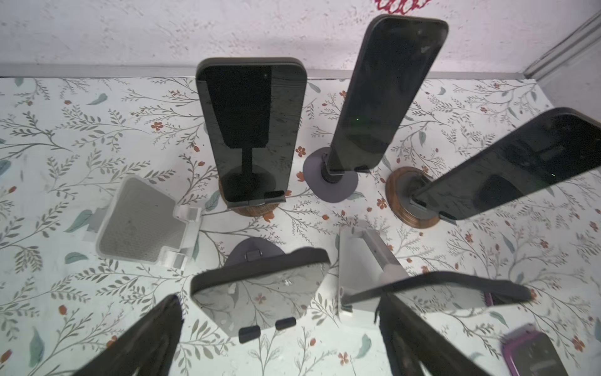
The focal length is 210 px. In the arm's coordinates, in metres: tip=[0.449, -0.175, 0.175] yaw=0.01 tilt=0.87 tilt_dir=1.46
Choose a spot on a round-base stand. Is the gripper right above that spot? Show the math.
Round-base stand: at (403, 182)
Where the gripper would land: (273, 301)
Offset right in the picture ≈ 0.216 m
Offset up in the picture ≈ 0.139 m
Picture right, in the arm's axes = (cos(yaw), sin(yaw)) = (cos(0.01), sin(0.01)) = (1.000, 0.010)
Picture up, in the arm's axes = (-sin(yaw), cos(yaw)) = (-0.010, 1.000)
Move = offset right · picture right + offset up · picture up = 0.216 · (1.000, 0.010) + 0.139 · (-0.010, 1.000) = (0.215, 0.141) m
New position = tip + move = (0.449, -0.175) + (0.215, 0.141) = (0.664, -0.034) m
Distance to move = √(0.215² + 0.141²) = 0.257 m
Lined up (within 0.02 m)? 0.257 ≥ 0.02, so no
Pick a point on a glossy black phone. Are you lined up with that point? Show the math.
Glossy black phone: at (403, 42)
Where the gripper would land: (273, 301)
Offset right in the picture ≈ 0.100 m
Offset up in the picture ≈ 0.173 m
Picture right, in the arm's axes = (cos(yaw), sin(yaw)) = (cos(0.01), sin(0.01)) = (1.000, 0.010)
Picture up, in the arm's axes = (-sin(yaw), cos(yaw)) = (-0.010, 1.000)
Move = offset right · picture right + offset up · picture up = 0.100 · (1.000, 0.010) + 0.173 · (-0.010, 1.000) = (0.098, 0.174) m
New position = tip + move = (0.449, -0.175) + (0.098, 0.174) = (0.547, -0.001) m
Distance to move = √(0.098² + 0.174²) = 0.200 m
Lined up (within 0.02 m)? 0.200 ≥ 0.02, so no
